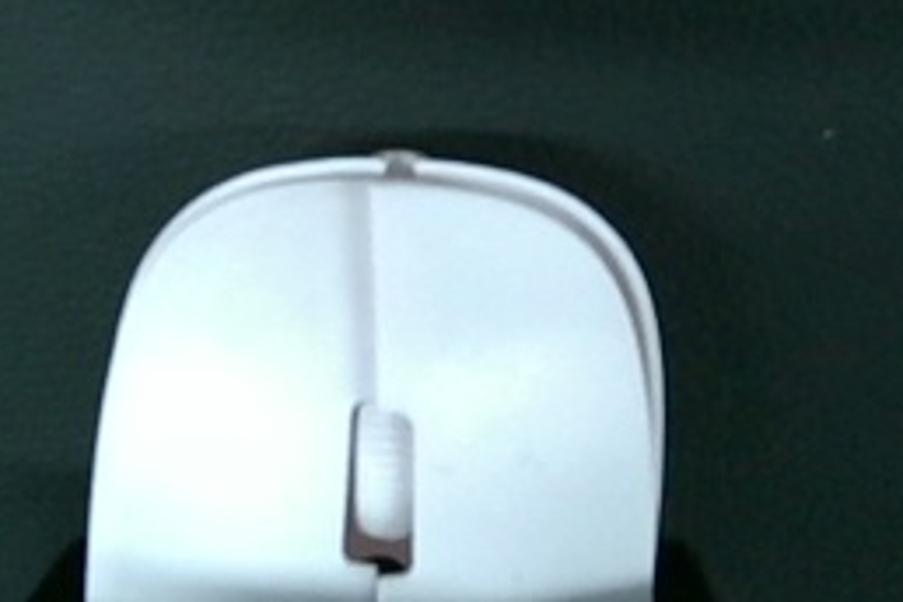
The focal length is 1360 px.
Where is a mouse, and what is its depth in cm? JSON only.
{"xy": [376, 502], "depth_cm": 13.5}
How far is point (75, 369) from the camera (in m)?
0.163
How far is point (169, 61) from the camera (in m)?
0.156
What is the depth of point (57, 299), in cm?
16.2
